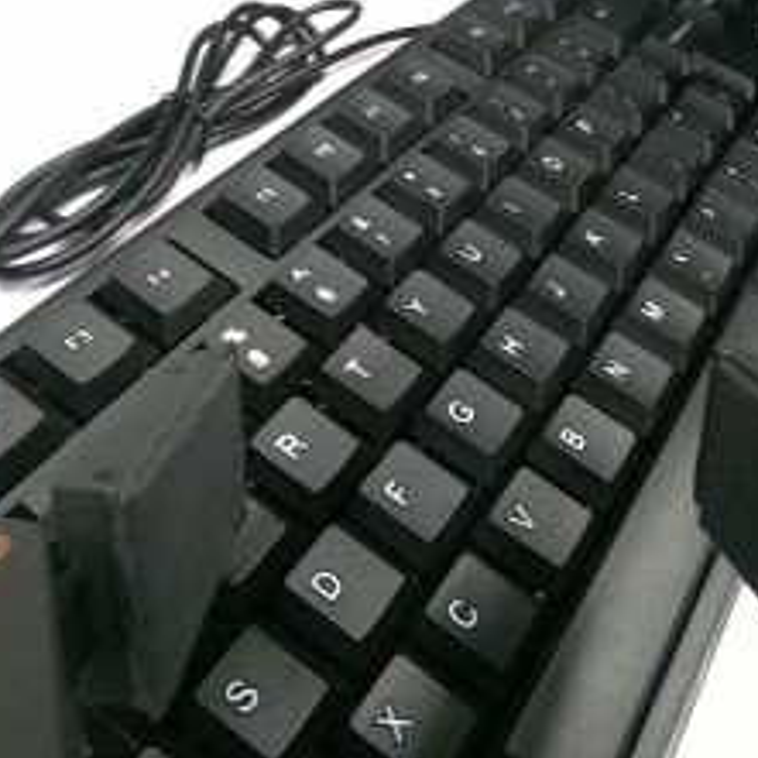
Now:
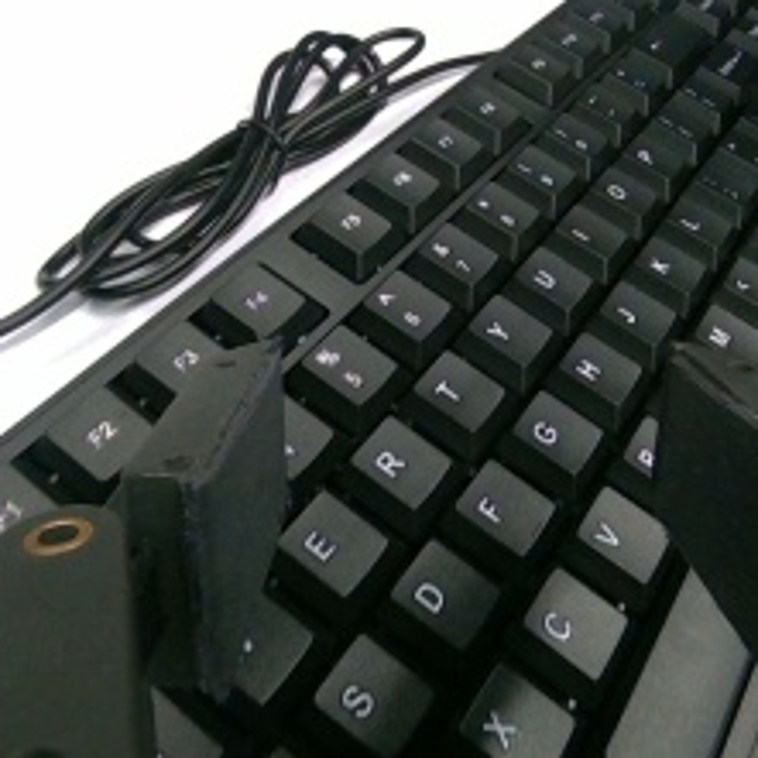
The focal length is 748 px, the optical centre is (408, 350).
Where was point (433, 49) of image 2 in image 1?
[370, 21]
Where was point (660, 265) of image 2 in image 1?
[594, 238]
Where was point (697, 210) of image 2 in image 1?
[637, 181]
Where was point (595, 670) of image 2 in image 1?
[501, 659]
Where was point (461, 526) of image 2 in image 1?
[367, 510]
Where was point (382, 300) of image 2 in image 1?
[295, 276]
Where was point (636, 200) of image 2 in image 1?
[572, 171]
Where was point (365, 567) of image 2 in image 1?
[260, 555]
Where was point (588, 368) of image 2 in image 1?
[510, 344]
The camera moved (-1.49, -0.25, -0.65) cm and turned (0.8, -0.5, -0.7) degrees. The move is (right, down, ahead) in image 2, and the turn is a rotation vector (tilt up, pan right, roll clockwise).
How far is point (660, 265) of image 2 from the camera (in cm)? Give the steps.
Same point in image 1: (594, 238)
Lens distortion: small
With the camera's turn undone = (594, 238) rotated by (-0.8, 0.5, 0.7) degrees = (602, 251)
Shift in x = 602 - 660 = -58 px
Pixels from centre = 602 - 408 = 194 px
Depth = (focal length × move right - pixels from centre × move ahead) / shift = (748 × (-1.49) - 194 × (-0.65)) / (-58) = (-1114.52 - (-126.1)) / (-58) = -988.42 / (-58) = 17.0 cm
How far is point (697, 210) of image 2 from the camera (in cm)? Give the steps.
Same point in image 1: (637, 181)
Lens distortion: small
With the camera's turn undone = (637, 181) rotated by (-0.8, 0.5, 0.7) degrees = (645, 194)
Shift in x = 645 - 697 = -52 px
Pixels from centre = 645 - 408 = 237 px
Depth = (focal length × move right - pixels from centre × move ahead) / shift = (748 × (-1.49) - 237 × (-0.65)) / (-52) = (-1114.52 - (-154.05)) / (-52) = -960.47 / (-52) = 18.5 cm
